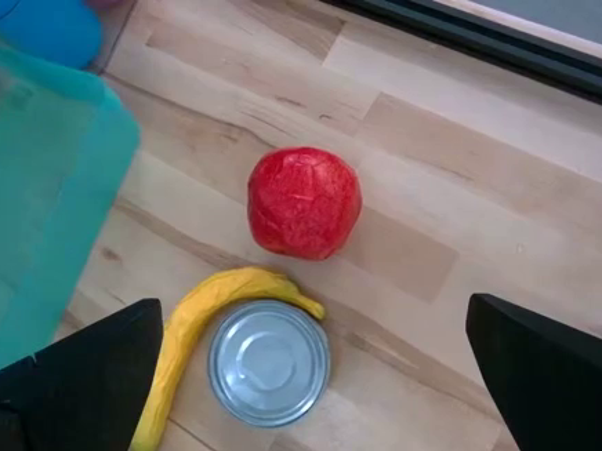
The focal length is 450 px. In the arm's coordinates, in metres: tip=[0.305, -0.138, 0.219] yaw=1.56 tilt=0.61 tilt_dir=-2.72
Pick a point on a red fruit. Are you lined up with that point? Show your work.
Red fruit: pixel (304, 203)
Spot straight below the gripper: (385, 332)
Gap right in the image ≈ -0.041 m
Gap up in the image ≈ 0.078 m
Image right, in the arm's axes = (cos(yaw), sin(yaw)) = (cos(1.56), sin(1.56)) = (0.011, 1.000)
Image up, in the arm's axes = (-sin(yaw), cos(yaw)) = (-1.000, 0.011)
Move = gap right × image right + gap up × image up = -0.041 × (0.011, 1.000) + 0.078 × (-1.000, 0.011) = (-0.078, -0.040) m
Target = tip + move = (0.305, -0.138) + (-0.078, -0.040) = (0.227, -0.178) m
Length of the move = √((-0.078)² + (-0.040)²) = 0.088 m
Lined up (within 0.02 m)? 0.088 ≥ 0.02, so no
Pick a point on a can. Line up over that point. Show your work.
Can: pixel (268, 362)
Spot straight below the gripper: (385, 332)
Gap right in the image ≈ -0.077 m
Gap up in the image ≈ -0.020 m
Image right, in the arm's axes = (cos(yaw), sin(yaw)) = (cos(1.56), sin(1.56)) = (0.011, 1.000)
Image up, in the arm's axes = (-sin(yaw), cos(yaw)) = (-1.000, 0.011)
Move = gap right × image right + gap up × image up = -0.077 × (0.011, 1.000) + (-0.020) × (-1.000, 0.011) = (0.019, -0.077) m
Target = tip + move = (0.305, -0.138) + (0.019, -0.077) = (0.324, -0.215) m
Length of the move = √(0.019² + (-0.077)²) = 0.079 m
Already lined up (within 0.02 m)? 0.079 ≥ 0.02, so no
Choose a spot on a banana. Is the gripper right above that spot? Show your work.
Banana: pixel (189, 331)
Spot straight below the gripper: (385, 332)
Gap right in the image ≈ -0.135 m
Gap up in the image ≈ 0.001 m
Image right, in the arm's axes = (cos(yaw), sin(yaw)) = (cos(1.56), sin(1.56)) = (0.011, 1.000)
Image up, in the arm's axes = (-sin(yaw), cos(yaw)) = (-1.000, 0.011)
Move = gap right × image right + gap up × image up = -0.135 × (0.011, 1.000) + 0.001 × (-1.000, 0.011) = (-0.002, -0.135) m
Target = tip + move = (0.305, -0.138) + (-0.002, -0.135) = (0.303, -0.273) m
Length of the move = √((-0.002)² + (-0.135)²) = 0.135 m
Lined up (within 0.02 m)? 0.135 ≥ 0.02, so no
